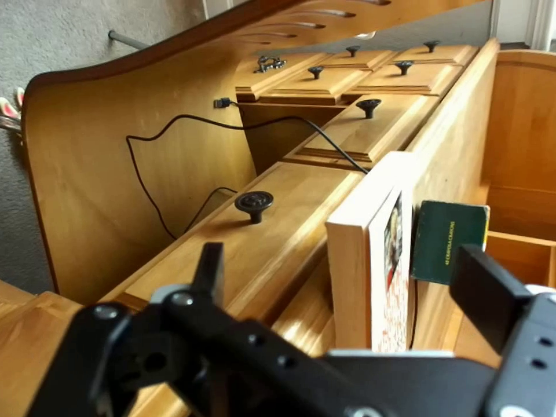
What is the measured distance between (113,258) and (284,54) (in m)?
0.681

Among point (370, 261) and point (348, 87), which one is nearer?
point (370, 261)

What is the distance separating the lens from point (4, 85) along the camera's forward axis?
75.8 centimetres

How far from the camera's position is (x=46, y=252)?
0.473m

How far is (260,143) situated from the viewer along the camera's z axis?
0.762 m

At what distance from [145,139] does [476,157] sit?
1.944 feet

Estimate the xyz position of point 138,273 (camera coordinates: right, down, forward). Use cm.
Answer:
(-10.1, 4.7, 30.3)

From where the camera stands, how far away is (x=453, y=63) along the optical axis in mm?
746

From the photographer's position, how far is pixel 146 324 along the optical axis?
110 millimetres

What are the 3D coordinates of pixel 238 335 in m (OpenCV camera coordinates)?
(-0.009, 0.028, 0.092)

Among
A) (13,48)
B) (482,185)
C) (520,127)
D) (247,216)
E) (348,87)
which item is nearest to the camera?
(247,216)

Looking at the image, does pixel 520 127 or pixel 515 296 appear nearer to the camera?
pixel 515 296

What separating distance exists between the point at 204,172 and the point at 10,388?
488 millimetres

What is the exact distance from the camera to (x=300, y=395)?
73 millimetres

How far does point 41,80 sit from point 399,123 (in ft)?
1.239

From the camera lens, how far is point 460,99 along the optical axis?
576 millimetres

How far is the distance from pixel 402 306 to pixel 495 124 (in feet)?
2.285

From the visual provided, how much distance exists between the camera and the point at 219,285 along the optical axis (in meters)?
0.142

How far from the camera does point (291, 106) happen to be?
2.326 feet

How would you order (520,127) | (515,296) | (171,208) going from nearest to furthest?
(515,296), (171,208), (520,127)

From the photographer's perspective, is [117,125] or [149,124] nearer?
[117,125]

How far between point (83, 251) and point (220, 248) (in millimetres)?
417

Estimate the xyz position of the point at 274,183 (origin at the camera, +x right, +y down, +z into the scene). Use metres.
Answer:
(-0.004, -0.024, 0.401)
